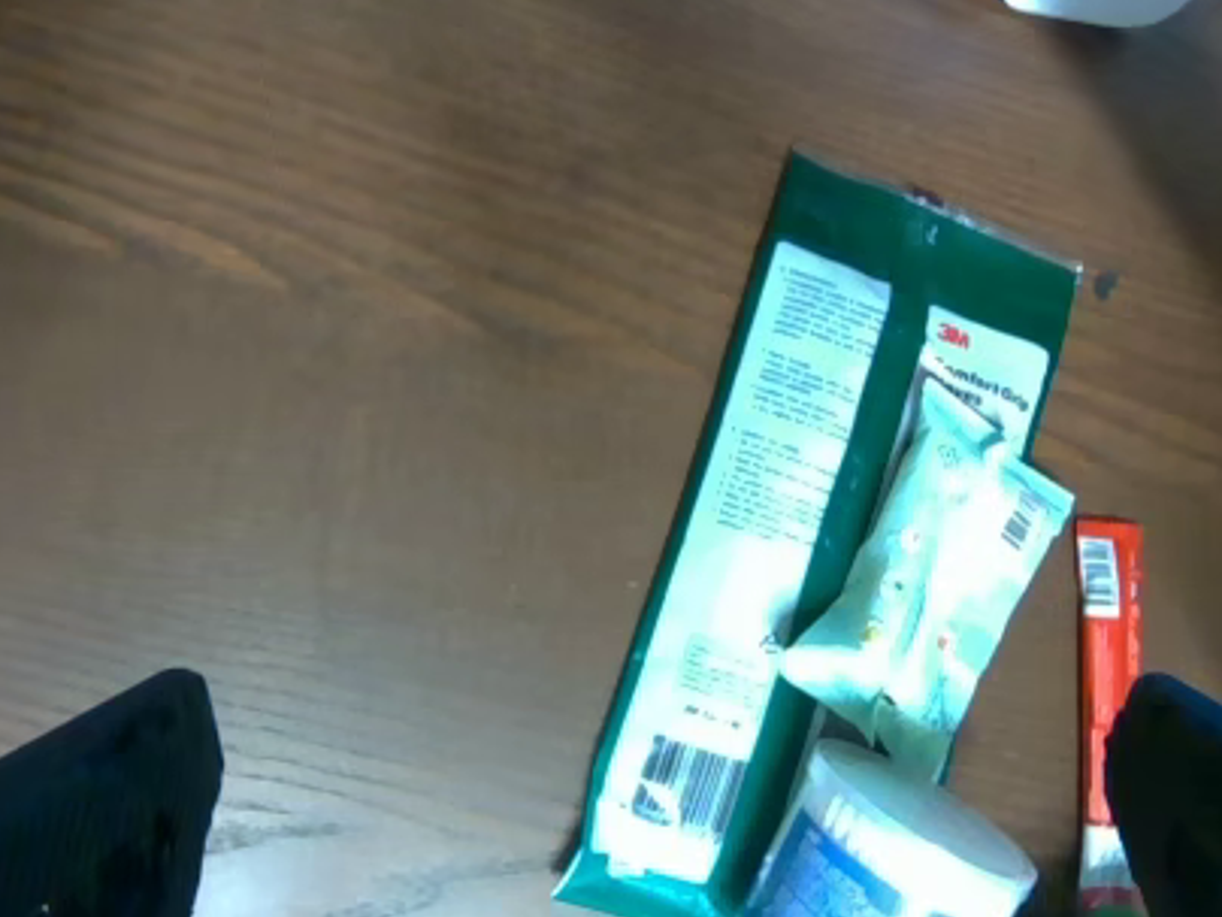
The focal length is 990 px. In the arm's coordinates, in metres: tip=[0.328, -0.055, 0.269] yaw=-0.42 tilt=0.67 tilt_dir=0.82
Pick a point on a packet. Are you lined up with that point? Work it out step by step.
Packet: pixel (893, 655)
Where the gripper would land if it went straight down: (462, 594)
Offset right in the picture ≈ 0.151 m
Offset up in the picture ≈ -0.019 m
Picture right, in the arm's axes = (cos(yaw), sin(yaw)) = (cos(-0.42), sin(-0.42)) = (0.913, -0.408)
Picture up, in the arm's axes = (-sin(yaw), cos(yaw)) = (0.408, 0.913)
Move = offset right × picture right + offset up × picture up = 0.151 × (0.913, -0.408) + (-0.019) × (0.408, 0.913) = (0.130, -0.079) m
Goal = tip + move = (0.328, -0.055) + (0.130, -0.079) = (0.458, -0.134) m
Distance to move = √(0.130² + (-0.079)²) = 0.152 m
Lined up (within 0.02 m)? 0.152 ≥ 0.02, so no
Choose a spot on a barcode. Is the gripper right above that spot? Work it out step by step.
Barcode: pixel (691, 776)
Where the gripper would land if it went straight down: (462, 594)
Offset right in the picture ≈ 0.085 m
Offset up in the picture ≈ -0.065 m
Picture right, in the arm's axes = (cos(yaw), sin(yaw)) = (cos(-0.42), sin(-0.42)) = (0.913, -0.408)
Picture up, in the arm's axes = (-sin(yaw), cos(yaw)) = (0.408, 0.913)
Move = offset right × picture right + offset up × picture up = 0.085 × (0.913, -0.408) + (-0.065) × (0.408, 0.913) = (0.051, -0.094) m
Goal = tip + move = (0.328, -0.055) + (0.051, -0.094) = (0.379, -0.149) m
Distance to move = √(0.051² + (-0.094)²) = 0.107 m
Lined up (within 0.02 m)? 0.107 ≥ 0.02, so no
